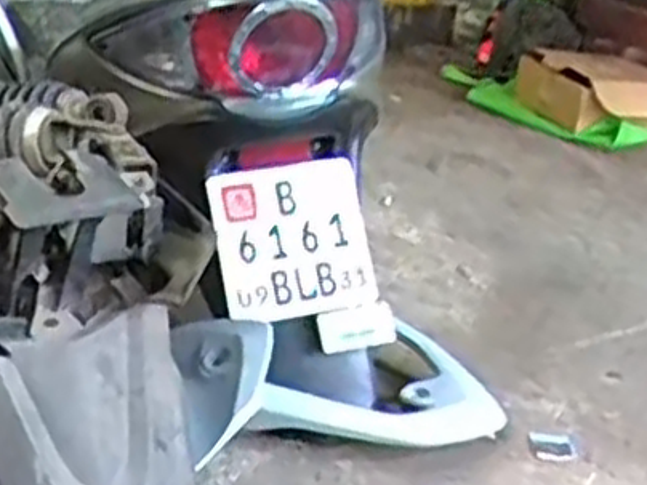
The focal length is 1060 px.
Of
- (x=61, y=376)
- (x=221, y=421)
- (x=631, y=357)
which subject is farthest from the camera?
(x=631, y=357)

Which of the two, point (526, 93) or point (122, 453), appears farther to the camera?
point (526, 93)

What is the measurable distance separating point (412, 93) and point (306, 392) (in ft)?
4.181

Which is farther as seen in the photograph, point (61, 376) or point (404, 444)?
point (404, 444)

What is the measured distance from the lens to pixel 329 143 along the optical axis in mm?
1188

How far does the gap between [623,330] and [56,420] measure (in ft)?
3.365

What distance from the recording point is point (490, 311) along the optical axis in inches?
58.87

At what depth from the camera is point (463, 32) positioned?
8.473 feet

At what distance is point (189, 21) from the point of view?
106.9 cm

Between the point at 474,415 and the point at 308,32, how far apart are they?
0.480 metres

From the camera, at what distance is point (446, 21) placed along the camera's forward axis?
2614 mm

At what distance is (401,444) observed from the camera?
1.164 metres

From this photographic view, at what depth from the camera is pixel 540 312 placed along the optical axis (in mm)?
1532

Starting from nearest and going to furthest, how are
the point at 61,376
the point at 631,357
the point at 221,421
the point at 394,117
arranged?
the point at 61,376 → the point at 221,421 → the point at 631,357 → the point at 394,117

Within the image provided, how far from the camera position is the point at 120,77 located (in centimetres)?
117.0

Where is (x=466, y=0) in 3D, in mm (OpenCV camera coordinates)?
(345, -582, 2567)

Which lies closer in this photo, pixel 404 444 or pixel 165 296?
pixel 165 296

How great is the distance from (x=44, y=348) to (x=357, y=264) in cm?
58.0

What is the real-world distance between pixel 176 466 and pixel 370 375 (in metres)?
0.528

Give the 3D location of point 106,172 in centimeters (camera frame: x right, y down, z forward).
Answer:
(-13.5, -4.4, 65.1)

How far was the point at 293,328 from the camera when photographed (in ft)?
3.764

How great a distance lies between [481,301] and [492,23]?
117.6 cm

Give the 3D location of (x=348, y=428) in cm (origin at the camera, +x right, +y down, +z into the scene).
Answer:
(2.6, 19.7, 111.8)
